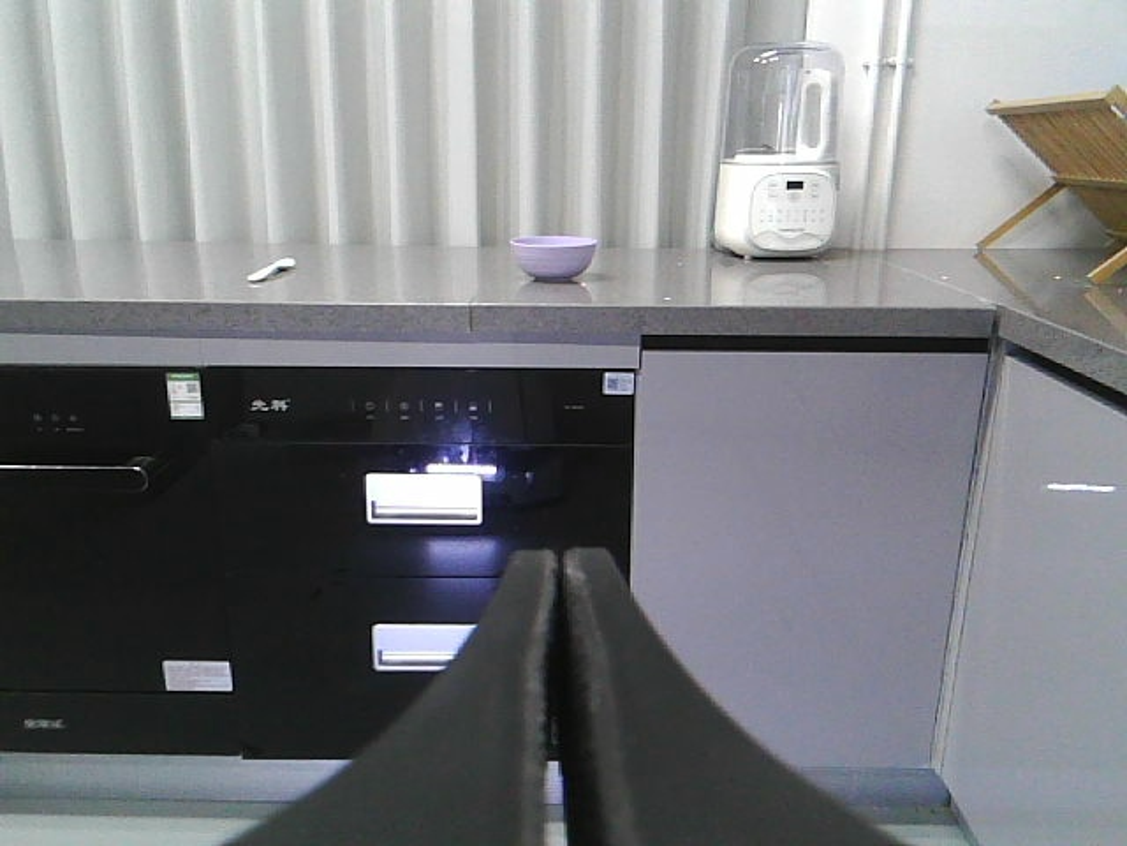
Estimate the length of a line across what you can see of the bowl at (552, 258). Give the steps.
Real size ≈ 11.8 cm
Edges: (515, 258), (592, 258)
Apparent size = 592 - 515 = 77 px
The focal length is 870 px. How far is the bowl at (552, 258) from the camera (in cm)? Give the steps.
Distance = focal length · real size / apparent size = 870 · 11.8 / 77 = 133.3 cm
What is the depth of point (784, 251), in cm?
152.4
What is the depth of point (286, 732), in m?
1.34
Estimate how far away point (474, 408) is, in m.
1.18
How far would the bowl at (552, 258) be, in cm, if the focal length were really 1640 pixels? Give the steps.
Distance = focal length · real size / apparent size = 1640 · 11.8 / 77 = 251.3 cm
